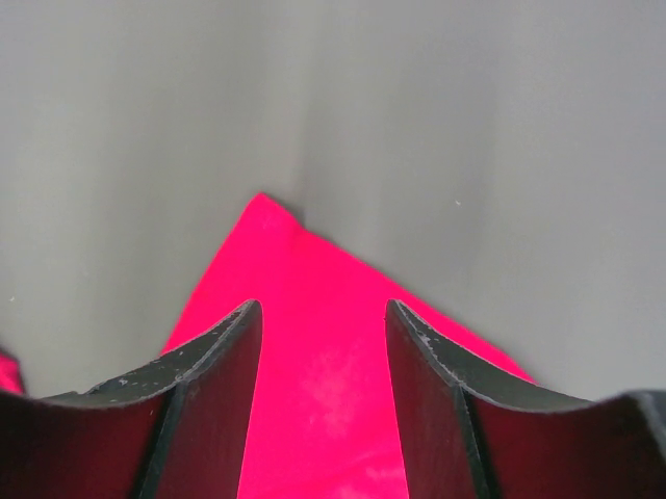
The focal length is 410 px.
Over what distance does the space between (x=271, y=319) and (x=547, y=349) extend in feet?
0.512

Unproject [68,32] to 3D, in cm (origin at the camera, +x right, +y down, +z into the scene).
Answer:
(-14.5, -12.0, 22.0)

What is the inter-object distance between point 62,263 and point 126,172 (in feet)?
0.211

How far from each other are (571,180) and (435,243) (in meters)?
0.082

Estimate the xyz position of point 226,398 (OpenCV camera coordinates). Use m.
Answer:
(-0.026, 0.035, 0.097)

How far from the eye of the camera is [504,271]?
22.5 centimetres

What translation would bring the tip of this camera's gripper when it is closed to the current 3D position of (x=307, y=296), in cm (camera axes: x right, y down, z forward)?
(-1.0, 0.4, 7.8)

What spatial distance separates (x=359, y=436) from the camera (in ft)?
0.749

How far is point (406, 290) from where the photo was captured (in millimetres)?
226

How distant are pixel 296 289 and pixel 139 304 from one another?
89 millimetres

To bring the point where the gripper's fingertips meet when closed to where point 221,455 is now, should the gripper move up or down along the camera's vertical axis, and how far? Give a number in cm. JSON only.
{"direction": "down", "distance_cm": 2.7}

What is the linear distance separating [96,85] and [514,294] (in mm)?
258

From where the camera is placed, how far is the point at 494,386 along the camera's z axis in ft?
0.248

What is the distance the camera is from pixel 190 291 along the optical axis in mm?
229

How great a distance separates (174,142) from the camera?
22.3 centimetres

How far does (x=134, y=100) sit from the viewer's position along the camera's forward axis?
0.222m

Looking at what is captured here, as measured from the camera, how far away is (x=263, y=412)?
0.751 ft

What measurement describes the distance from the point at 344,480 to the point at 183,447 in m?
0.190

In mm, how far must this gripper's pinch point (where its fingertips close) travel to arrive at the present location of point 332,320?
80

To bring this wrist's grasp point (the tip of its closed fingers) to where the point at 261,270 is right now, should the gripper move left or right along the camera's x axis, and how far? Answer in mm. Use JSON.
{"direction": "left", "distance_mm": 36}

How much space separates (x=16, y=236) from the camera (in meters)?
0.229

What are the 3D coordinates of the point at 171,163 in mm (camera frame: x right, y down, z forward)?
(-89, -49, 224)
